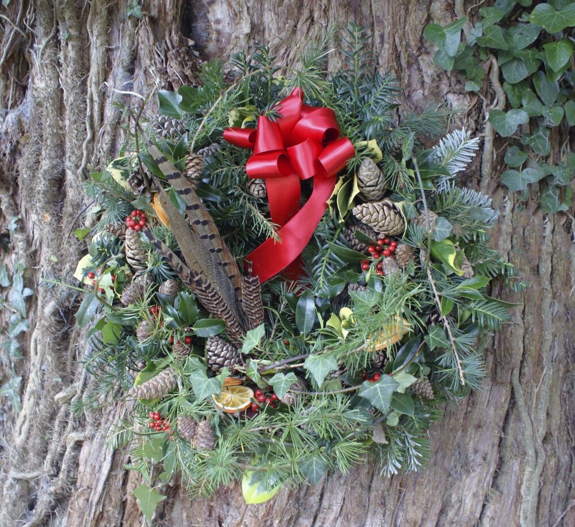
3D dist the dried orange slice at (x=233, y=399) to the christmas wreath at (x=286, y=274) (cm) = 17.0
measured distance the red satin bow at (x=284, y=172) to the pine cone at (x=381, y=217) (cm) = 12.9
the berry cluster at (x=379, y=252) len (cm) = 5.0
gripper opening for the pine cone at (x=381, y=217) (cm) = 3.8
width of the christmas wreath in scene (cm) = 51.1
the christmas wreath depth from viewpoint (cm) = 93.5
the red satin bow longest dimension (cm) = 21.8
